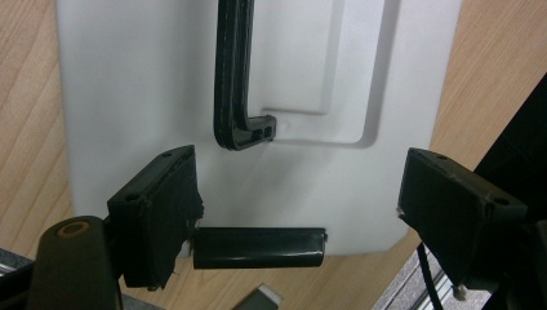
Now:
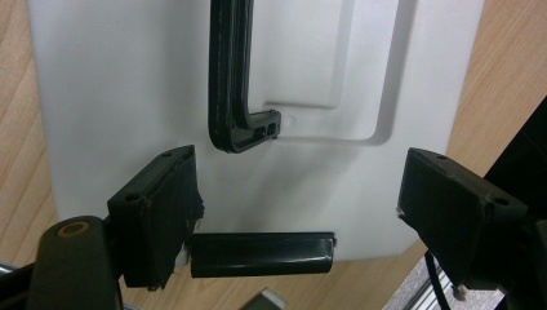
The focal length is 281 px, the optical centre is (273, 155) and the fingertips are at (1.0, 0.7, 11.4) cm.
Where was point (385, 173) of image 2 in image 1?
[372, 174]
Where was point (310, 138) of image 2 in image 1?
[303, 141]
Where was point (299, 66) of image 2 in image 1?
[293, 76]
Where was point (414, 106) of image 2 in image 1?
[398, 113]
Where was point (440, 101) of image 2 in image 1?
[421, 108]
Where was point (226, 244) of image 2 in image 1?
[226, 238]
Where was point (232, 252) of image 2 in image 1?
[232, 245]
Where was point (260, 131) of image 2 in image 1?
[257, 133]
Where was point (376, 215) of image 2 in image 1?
[364, 212]
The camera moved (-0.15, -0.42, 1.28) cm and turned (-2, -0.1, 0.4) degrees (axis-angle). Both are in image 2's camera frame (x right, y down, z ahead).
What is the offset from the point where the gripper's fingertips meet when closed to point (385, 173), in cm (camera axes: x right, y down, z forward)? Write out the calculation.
Match in image 1: (372, 174)
Lens distortion: small
Without the rotation = (372, 174) rotated by (2, 0.1, -0.4) degrees = (372, 163)
Disparity in x = 372 - 385 = -13 px
Pixels from centre = 372 - 273 = 99 px
Depth = (focal length × move right - pixels from centre × move ahead) / disparity = (281 × (-0.15) - 99 × 1.28) / (-13) = (-42.15 - 126.72) / (-13) = -168.87 / (-13) = 13.0 cm
Right of the camera = (x - centre x) × depth / focal length = (385 - 273) × 13.0 / 281 = 5.2 cm
Down from the camera = (y - centre y) × depth / focal length = (173 - 155) × 13.0 / 281 = 0.8 cm
Offset = (right, down, depth) - fingertips = (5.2, 0.8, 13.0) - (1.0, 0.7, 11.4) = (4.2, 0.1, 1.6) cm
Between the fingers? no
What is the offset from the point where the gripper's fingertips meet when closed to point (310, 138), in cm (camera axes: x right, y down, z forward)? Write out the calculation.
Match in image 1: (303, 141)
Lens distortion: small
Without the rotation = (303, 141) rotated by (2, 0.1, -0.4) degrees = (303, 131)
Disparity in x = 303 - 310 = -7 px, too small to triangulate
Estimated depth ≈ 12.8 cm
Right of the camera = (x - centre x) × depth / focal length = (310 - 273) × 12.8 / 281 = 1.7 cm
Down from the camera = (y - centre y) × depth / focal length = (138 - 155) × 12.8 / 281 = -0.8 cm
Offset = (right, down, depth) - fingertips = (1.7, -0.8, 12.8) - (1.0, 0.7, 11.4) = (0.7, -1.5, 1.4) cm
Between the fingers? no
